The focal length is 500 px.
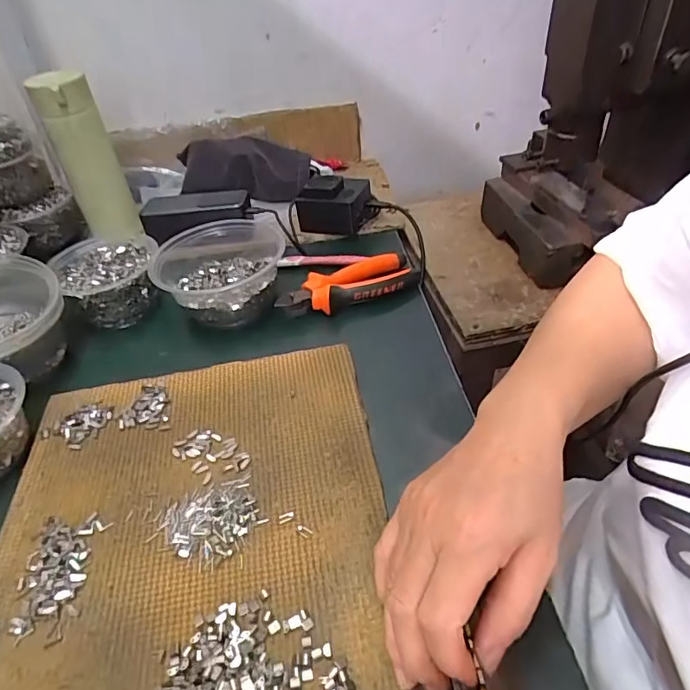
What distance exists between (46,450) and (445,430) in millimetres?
319

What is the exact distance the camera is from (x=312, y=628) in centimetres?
28.4

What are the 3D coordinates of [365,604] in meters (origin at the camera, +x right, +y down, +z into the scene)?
(0.012, 0.152, 0.293)

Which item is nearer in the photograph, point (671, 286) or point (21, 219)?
point (671, 286)

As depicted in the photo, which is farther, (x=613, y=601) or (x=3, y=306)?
(x=3, y=306)

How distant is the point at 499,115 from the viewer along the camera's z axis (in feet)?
2.549

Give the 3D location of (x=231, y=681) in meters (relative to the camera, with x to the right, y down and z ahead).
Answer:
(-0.059, 0.177, 0.264)

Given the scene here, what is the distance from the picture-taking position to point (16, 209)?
2.046ft

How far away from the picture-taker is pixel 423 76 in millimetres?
695

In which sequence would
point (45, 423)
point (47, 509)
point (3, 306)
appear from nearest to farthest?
point (47, 509) → point (45, 423) → point (3, 306)

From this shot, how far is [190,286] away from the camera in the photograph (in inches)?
21.35

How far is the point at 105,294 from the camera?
49.0cm

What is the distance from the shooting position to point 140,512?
35.5 cm

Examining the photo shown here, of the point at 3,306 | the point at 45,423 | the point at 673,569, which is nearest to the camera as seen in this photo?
the point at 673,569

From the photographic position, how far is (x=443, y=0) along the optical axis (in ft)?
2.031

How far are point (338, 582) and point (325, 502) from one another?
0.180ft

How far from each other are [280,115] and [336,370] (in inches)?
18.66

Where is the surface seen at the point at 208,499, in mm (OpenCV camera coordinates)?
(-96, 109, 355)

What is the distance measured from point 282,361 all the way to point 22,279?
0.262 m

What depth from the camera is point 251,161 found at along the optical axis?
0.676 m

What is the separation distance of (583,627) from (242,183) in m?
0.646

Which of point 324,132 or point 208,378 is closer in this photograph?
point 208,378

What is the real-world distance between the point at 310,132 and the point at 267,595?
0.633 meters
